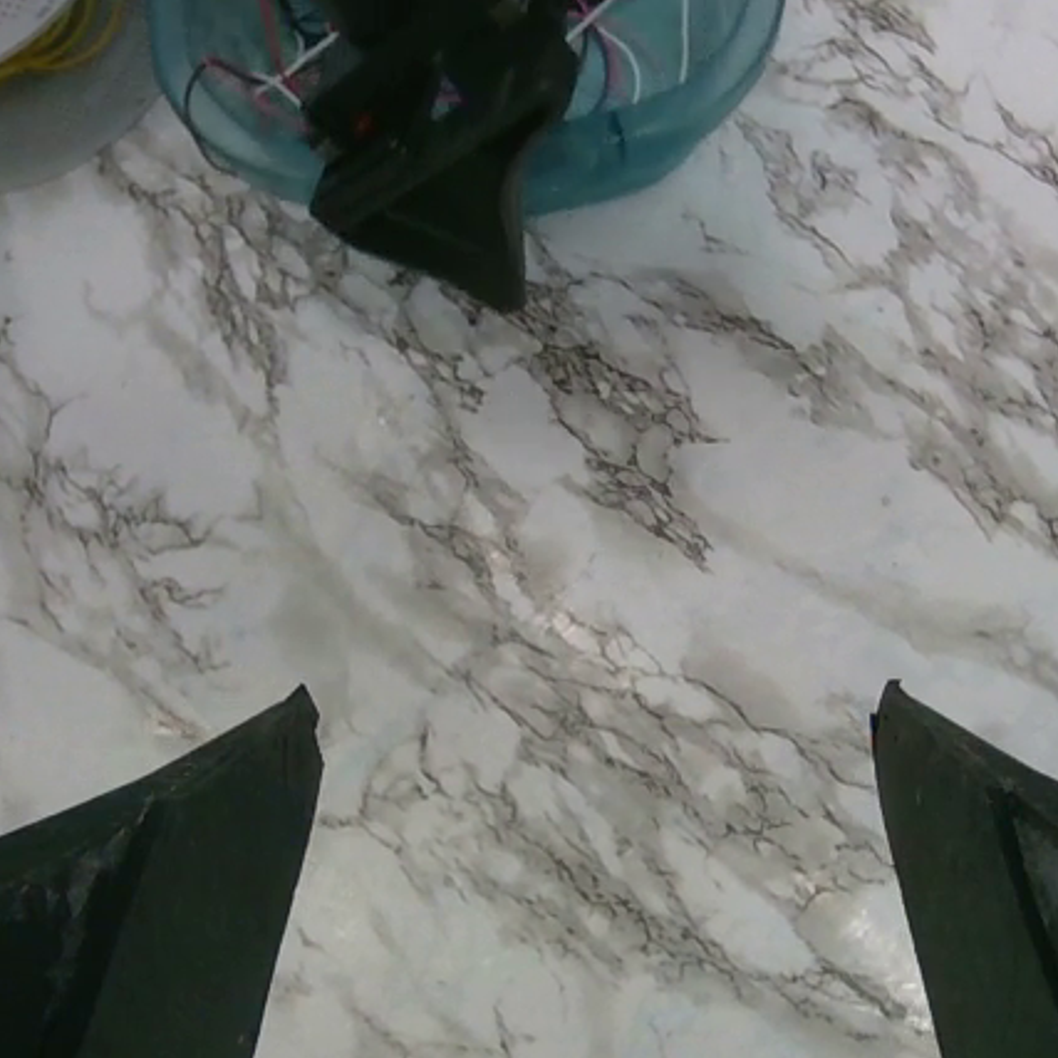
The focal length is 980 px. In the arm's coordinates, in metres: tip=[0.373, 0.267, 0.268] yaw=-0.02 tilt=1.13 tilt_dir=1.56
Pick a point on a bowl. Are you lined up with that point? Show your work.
Bowl: pixel (677, 95)
Spot straight below the gripper: (628, 798)
Offset right in the picture ~ 0.024 m
Offset up in the picture ~ 0.272 m
Picture right, in the arm's axes = (cos(yaw), sin(yaw)) = (cos(-0.02), sin(-0.02)) = (1.000, -0.020)
Picture up, in the arm's axes = (-sin(yaw), cos(yaw)) = (0.020, 1.000)
Move = offset right * picture right + offset up * picture up = 0.024 * (1.000, -0.020) + 0.272 * (0.020, 1.000) = (0.029, 0.272) m
Target = tip + move = (0.373, 0.267) + (0.029, 0.272) = (0.402, 0.539) m
Distance to move = sqrt(0.029**2 + 0.272**2) = 0.274 m
Lined up (within 0.02 m)? 0.274 >= 0.02, so no
